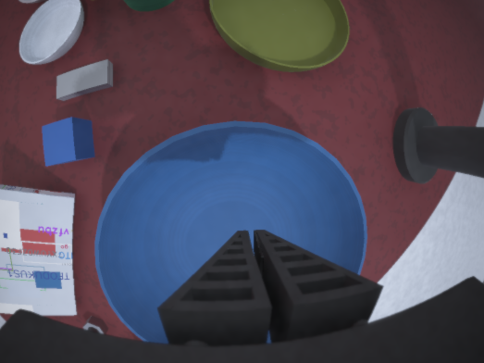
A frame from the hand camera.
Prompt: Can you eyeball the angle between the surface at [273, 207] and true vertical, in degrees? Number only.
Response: 80

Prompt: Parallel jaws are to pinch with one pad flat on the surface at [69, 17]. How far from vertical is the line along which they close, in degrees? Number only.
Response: 0

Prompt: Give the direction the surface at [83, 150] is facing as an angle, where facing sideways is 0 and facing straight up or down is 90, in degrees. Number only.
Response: 0

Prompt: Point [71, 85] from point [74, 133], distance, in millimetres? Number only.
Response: 52

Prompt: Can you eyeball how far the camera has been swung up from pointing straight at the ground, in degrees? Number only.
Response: 13

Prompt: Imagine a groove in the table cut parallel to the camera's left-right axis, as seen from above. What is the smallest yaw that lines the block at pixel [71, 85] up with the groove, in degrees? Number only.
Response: 4

